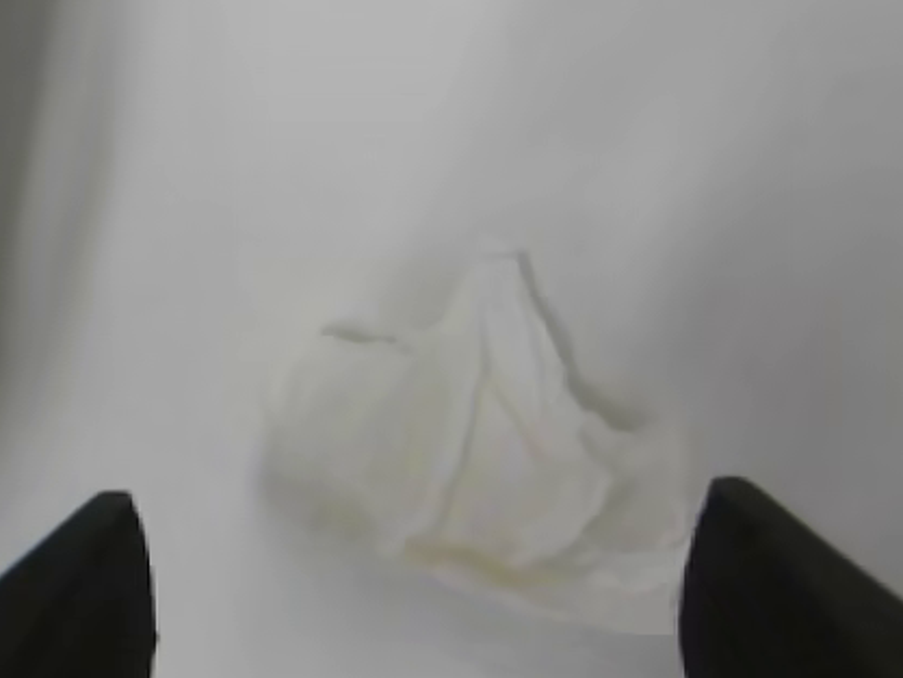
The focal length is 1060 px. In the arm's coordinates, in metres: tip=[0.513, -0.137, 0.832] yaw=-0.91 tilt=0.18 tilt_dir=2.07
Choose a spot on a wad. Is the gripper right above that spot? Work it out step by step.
Wad: at (483, 447)
Going straight down, the gripper lands at: (466, 404)
Error right in the image ≈ 0.002 m
Error up in the image ≈ -0.007 m
Image right, in the arm's axes = (cos(yaw), sin(yaw)) = (cos(-0.91), sin(-0.91)) = (0.614, -0.790)
Image up, in the arm's axes = (-sin(yaw), cos(yaw)) = (0.790, 0.614)
Move = error right × image right + error up × image up = 0.002 × (0.614, -0.790) + (-0.007) × (0.790, 0.614) = (-0.004, -0.006) m
Target = tip + move = (0.513, -0.137) + (-0.004, -0.006) = (0.509, -0.143) m
Length of the move = √((-0.004)² + (-0.006)²) = 0.007 m
Lined up (within 0.02 m)? 0.007 < 0.02, so yes
